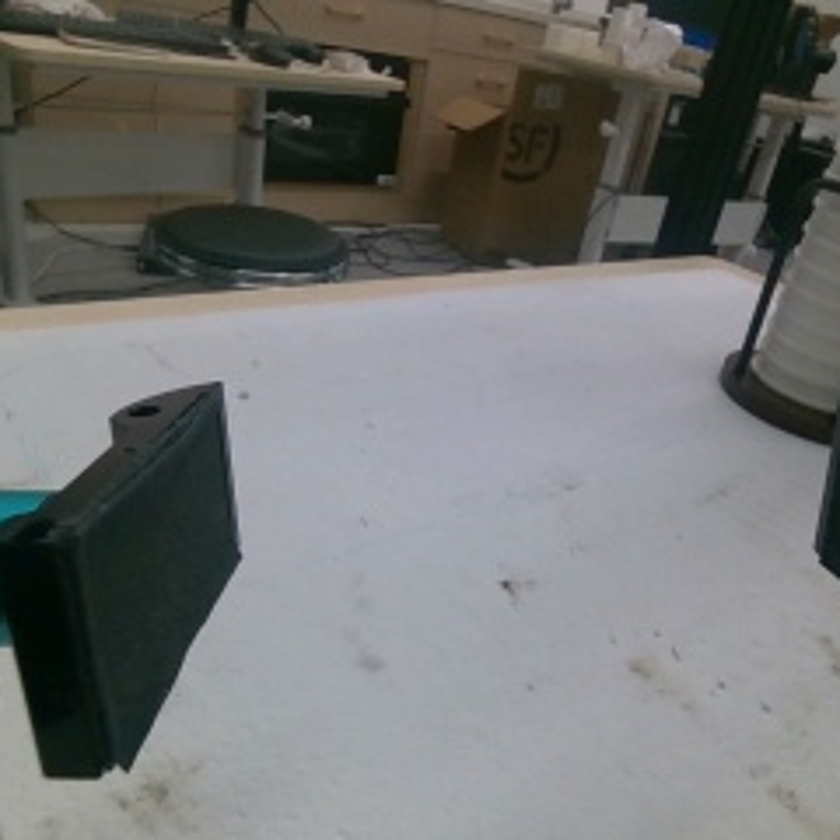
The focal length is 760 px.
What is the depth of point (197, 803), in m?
0.176
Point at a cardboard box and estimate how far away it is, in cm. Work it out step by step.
Pixel: (533, 145)
Opposite edges: (518, 255), (529, 70)
Size in pixels = √((529 - 518)² + (255 - 70)²) = 185 px
Real size ≈ 63.5 cm
Depth = focal length · real size / size in pixels = 760 · 63.5 / 185 = 260.9 cm
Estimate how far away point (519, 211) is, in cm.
277.7
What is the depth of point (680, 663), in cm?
24.5
